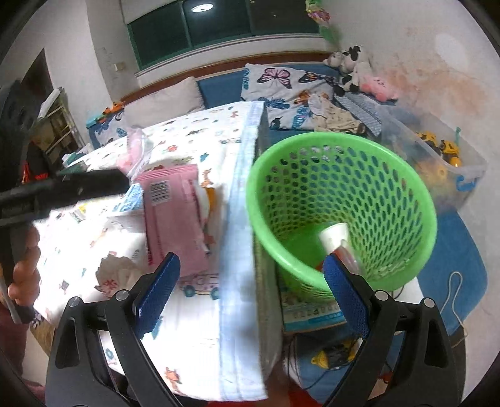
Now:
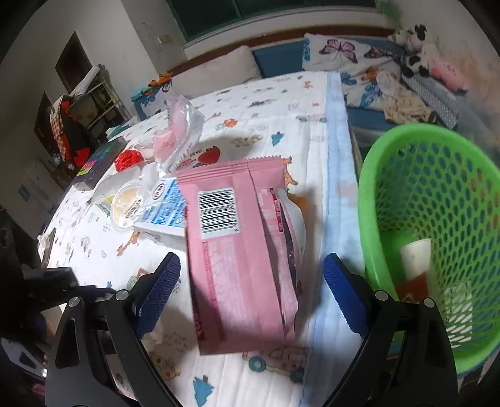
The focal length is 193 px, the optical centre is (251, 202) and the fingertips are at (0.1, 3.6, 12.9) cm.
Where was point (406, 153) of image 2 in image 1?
[300, 155]
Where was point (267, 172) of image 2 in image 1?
[189, 172]
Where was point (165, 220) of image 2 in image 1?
[129, 208]
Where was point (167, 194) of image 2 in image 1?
[130, 193]
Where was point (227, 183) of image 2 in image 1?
[165, 178]
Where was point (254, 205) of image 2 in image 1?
[179, 187]
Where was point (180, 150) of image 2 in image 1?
[137, 166]
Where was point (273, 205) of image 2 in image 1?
[190, 187]
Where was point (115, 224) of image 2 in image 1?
[90, 221]
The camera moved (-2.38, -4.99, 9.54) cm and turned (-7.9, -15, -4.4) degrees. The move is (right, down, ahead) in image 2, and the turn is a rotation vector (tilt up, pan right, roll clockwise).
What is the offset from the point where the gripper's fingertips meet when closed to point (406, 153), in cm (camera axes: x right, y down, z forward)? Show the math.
Same point in image 1: (300, 155)
Lens distortion: too large to triangulate
Depth by eye ~ 17.2 cm
Right of the camera ~ 18.8 cm
Down from the camera ~ -5.9 cm
From the fingertips = (right, down, depth) - fingertips = (18.8, -5.9, 17.2) - (0.1, 3.6, 12.9) = (18.7, -9.5, 4.3) cm
Between the fingers? no
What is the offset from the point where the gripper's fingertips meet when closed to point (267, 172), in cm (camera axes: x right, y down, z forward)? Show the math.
Same point in image 1: (189, 172)
Lens distortion: small
Corrected for the turn = (189, 172) rotated by (7.9, 15, 4.4) degrees = (244, 143)
Parallax in y = 143 - 172 = -29 px
Pixels from centre = 143 - 202 = -59 px
Depth = (focal length * move down - pixels from centre * move ahead) / parallax = (193 * (-4.99) - (-59) * 9.54) / (-29) = (-963.07 - (-562.86)) / (-29) = -400.21 / (-29) = 13.8 cm
Right of the camera = (x - centre x) * depth / focal length = (267 - 251) * 13.8 / 193 = 1.1 cm
Down from the camera = (y - centre y) * depth / focal length = (172 - 202) * 13.8 / 193 = -2.1 cm
From the fingertips = (right, down, depth) - fingertips = (1.1, -2.1, 13.8) - (0.1, 3.6, 12.9) = (1.0, -5.7, 0.9) cm
Between the fingers? no
